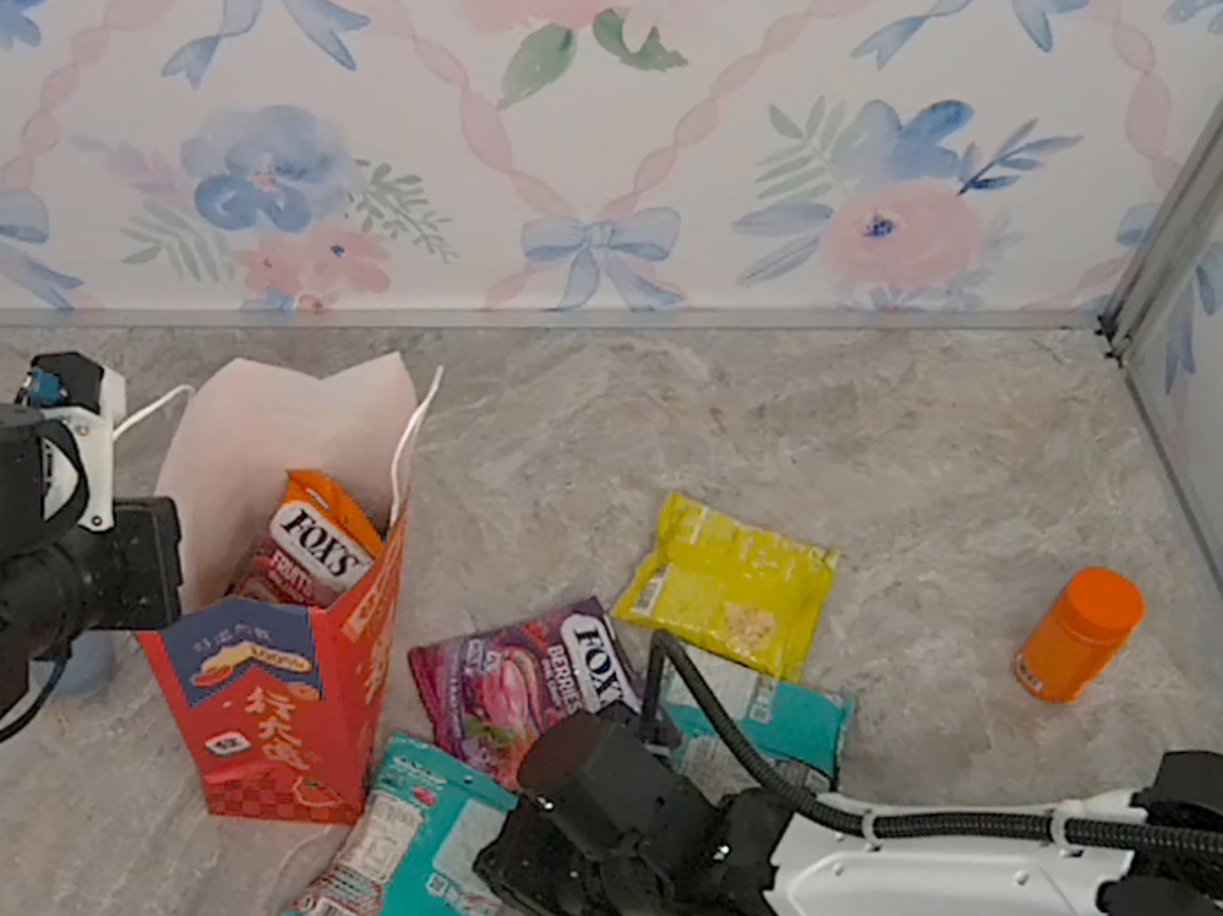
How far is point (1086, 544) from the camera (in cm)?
107.9
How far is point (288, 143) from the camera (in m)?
1.127
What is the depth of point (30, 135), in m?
1.116
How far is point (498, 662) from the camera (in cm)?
97.2
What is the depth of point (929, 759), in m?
0.959
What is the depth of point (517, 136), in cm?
111.7
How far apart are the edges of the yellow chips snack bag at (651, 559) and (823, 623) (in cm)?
13.9
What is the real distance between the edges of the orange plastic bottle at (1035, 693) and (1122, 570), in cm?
11.0
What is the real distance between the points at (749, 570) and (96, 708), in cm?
50.7
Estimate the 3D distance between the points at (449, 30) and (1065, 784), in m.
0.729
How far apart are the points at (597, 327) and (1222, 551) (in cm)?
57.0
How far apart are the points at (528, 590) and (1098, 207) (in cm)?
63.3
